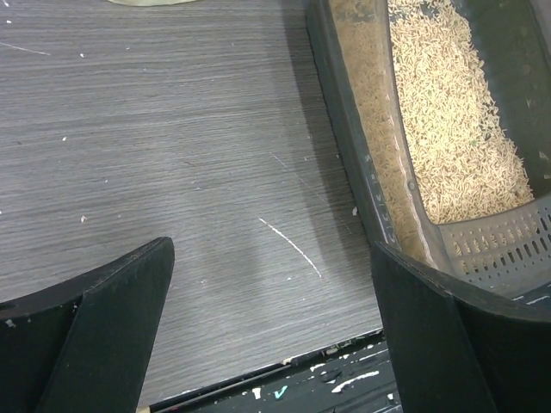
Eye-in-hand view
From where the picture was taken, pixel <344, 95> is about 27.0 cm away.
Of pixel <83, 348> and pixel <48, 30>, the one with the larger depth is pixel <48, 30>.
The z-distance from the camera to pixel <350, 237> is 32.3 cm.
